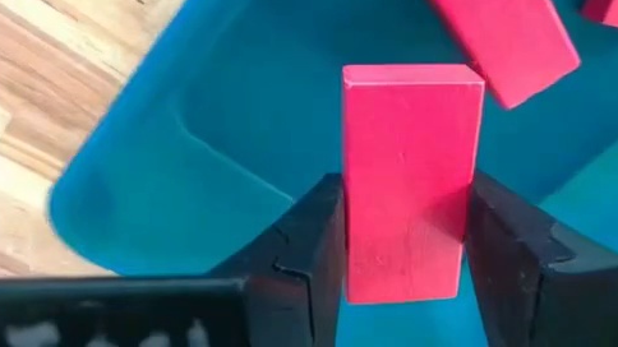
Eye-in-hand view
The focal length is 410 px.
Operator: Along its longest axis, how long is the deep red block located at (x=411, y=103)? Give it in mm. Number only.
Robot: 58
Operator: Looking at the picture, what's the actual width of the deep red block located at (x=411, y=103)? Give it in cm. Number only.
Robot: 2.8
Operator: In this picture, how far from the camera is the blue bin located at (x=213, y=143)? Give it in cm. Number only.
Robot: 17.6
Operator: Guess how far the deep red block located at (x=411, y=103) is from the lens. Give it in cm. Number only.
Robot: 8.4
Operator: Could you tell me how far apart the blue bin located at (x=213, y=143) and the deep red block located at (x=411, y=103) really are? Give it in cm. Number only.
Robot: 11.8
